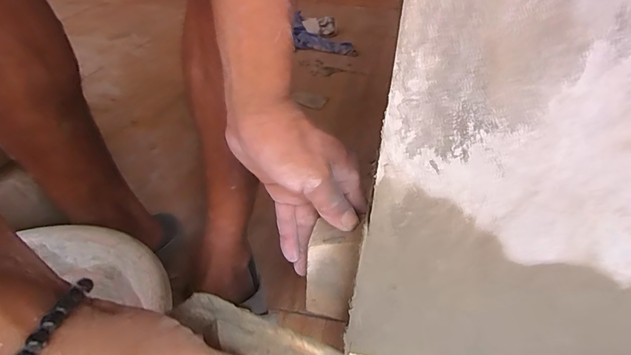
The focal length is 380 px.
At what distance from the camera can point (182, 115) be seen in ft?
3.049

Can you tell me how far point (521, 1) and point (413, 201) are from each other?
11.1 centimetres

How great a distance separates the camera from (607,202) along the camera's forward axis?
0.184m

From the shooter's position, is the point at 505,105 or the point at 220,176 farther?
the point at 220,176

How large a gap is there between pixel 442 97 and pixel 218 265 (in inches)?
13.35

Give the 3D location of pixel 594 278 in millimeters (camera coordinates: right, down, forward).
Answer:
(164, 59, 217)

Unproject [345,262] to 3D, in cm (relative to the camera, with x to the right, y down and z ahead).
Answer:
(2.3, 6.3, 29.0)

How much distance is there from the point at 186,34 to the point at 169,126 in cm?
56.0

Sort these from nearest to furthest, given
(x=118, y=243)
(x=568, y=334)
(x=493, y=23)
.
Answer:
(x=493, y=23) < (x=568, y=334) < (x=118, y=243)

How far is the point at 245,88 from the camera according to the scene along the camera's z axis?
0.826 feet

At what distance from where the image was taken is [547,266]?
218 millimetres

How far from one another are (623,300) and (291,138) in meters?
0.226

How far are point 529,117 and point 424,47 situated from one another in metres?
0.060

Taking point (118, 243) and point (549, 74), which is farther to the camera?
point (118, 243)

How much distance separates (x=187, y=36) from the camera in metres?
0.357

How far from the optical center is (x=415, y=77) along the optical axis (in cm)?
17.0

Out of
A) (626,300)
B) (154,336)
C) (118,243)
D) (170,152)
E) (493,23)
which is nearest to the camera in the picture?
(493,23)

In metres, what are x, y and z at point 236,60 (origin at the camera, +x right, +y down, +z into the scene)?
(-0.051, -0.077, 0.251)

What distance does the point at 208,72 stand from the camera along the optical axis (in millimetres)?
357

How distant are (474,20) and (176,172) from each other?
0.686 m

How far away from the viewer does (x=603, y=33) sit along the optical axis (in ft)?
0.466

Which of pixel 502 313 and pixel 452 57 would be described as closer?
pixel 452 57

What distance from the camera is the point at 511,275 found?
0.748 feet
